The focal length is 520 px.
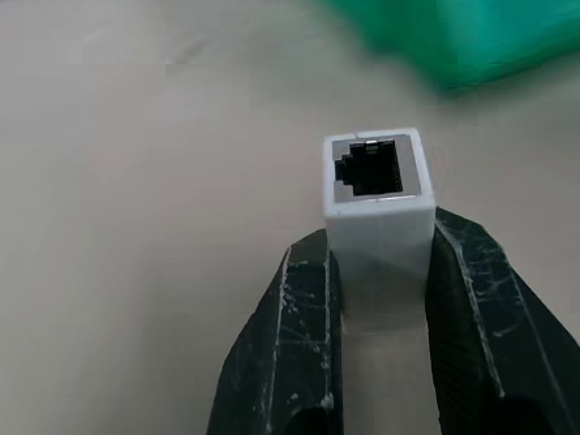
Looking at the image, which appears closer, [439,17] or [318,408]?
[318,408]

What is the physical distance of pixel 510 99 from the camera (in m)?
0.17

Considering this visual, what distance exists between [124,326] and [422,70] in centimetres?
13.1

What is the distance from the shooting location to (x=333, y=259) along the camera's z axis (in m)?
0.08

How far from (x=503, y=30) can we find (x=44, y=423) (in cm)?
16.3

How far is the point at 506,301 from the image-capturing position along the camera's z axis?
6.4 centimetres

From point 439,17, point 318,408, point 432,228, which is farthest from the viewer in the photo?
point 439,17

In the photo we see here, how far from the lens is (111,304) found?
12.2 centimetres

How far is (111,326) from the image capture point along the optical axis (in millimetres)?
118

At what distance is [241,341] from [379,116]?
11.8 cm

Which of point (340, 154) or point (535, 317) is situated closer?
point (535, 317)

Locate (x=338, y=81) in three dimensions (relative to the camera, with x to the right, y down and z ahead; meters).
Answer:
(0.018, -0.050, 0.189)

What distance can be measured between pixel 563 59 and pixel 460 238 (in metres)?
0.14

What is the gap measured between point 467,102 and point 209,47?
117 mm

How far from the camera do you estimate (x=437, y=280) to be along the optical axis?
0.08 metres

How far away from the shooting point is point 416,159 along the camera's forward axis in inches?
3.24

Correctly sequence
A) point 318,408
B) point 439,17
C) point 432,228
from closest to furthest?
point 318,408, point 432,228, point 439,17

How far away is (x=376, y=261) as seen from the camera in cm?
8.3

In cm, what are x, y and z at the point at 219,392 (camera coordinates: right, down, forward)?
(-0.8, 2.1, 6.2)

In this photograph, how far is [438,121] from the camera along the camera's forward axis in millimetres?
160

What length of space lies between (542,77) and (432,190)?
0.408 feet

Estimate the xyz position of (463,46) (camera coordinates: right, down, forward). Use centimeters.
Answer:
(5.5, -5.5, 15.9)
